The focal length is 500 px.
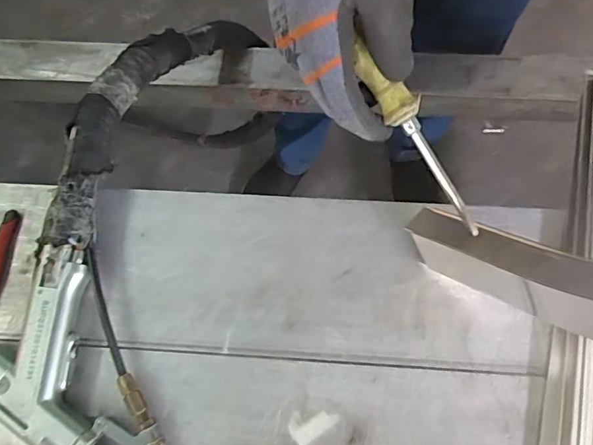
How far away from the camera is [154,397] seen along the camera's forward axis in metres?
0.425

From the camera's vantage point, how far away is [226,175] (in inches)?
48.65

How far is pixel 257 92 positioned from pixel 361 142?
0.562 m

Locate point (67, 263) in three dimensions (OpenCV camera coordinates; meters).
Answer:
(-0.197, 0.035, 0.418)

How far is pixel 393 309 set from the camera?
45.8cm

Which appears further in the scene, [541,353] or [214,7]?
[214,7]

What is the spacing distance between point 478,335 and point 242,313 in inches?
8.27

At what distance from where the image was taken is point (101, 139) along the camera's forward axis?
0.454 meters

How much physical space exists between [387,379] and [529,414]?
0.121 m

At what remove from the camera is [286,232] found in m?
0.473

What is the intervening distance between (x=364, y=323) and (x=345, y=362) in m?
0.039

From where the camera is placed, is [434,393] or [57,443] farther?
[434,393]

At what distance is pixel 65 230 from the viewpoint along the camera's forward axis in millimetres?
419

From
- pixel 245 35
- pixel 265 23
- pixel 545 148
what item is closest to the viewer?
pixel 245 35

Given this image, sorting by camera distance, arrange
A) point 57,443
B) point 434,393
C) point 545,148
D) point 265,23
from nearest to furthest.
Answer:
1. point 57,443
2. point 434,393
3. point 545,148
4. point 265,23

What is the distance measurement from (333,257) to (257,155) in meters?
0.707

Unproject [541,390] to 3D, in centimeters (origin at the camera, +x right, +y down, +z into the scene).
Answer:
(20.9, 14.4, 43.8)

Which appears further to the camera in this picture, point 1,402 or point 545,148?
point 545,148

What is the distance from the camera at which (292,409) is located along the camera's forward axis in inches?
16.82

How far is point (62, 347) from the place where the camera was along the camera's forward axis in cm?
40.7

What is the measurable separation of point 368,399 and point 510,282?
0.165m

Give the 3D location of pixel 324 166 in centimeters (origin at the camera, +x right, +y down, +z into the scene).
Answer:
(6.0, -12.4, 111.7)

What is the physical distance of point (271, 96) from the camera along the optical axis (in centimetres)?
65.6
